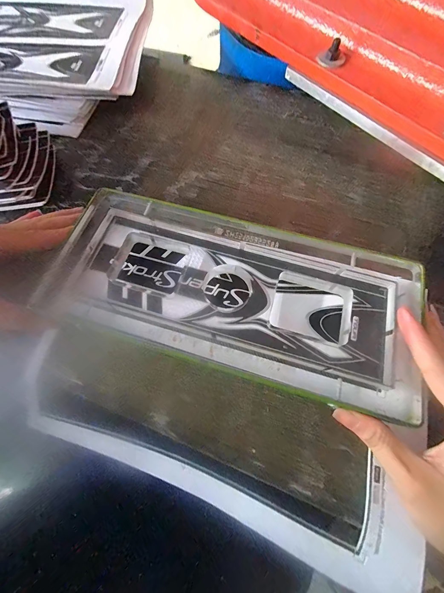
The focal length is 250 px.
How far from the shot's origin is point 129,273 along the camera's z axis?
0.238 metres

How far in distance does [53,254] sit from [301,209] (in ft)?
0.816

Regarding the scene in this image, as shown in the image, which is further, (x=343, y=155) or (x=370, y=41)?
(x=343, y=155)

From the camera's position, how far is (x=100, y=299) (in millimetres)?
216

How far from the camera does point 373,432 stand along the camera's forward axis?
167 mm

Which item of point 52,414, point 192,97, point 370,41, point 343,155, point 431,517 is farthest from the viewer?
point 192,97

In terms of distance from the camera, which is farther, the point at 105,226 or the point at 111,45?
the point at 111,45

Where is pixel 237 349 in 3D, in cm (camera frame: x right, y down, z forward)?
(1.3, 4.4, 20.4)

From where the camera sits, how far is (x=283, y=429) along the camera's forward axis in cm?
19.0

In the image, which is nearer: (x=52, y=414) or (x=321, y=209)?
(x=52, y=414)

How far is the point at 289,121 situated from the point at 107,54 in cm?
24.6

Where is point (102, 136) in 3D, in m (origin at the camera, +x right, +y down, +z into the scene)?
(-0.149, -0.200, 0.310)

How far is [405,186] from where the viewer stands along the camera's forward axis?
27.3cm

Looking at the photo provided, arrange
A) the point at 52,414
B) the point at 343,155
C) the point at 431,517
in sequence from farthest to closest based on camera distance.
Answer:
the point at 343,155 → the point at 52,414 → the point at 431,517

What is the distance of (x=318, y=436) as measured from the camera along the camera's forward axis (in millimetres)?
187

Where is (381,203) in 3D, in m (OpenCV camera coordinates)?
(0.173, -0.101, 0.268)

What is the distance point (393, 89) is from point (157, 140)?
0.838ft

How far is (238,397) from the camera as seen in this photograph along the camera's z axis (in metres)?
0.198

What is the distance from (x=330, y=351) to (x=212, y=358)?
0.095 metres

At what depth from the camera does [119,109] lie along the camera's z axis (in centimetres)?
31.5

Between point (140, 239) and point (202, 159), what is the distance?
0.132m

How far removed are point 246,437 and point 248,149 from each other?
12.15 inches

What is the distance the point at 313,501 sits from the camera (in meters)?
0.173
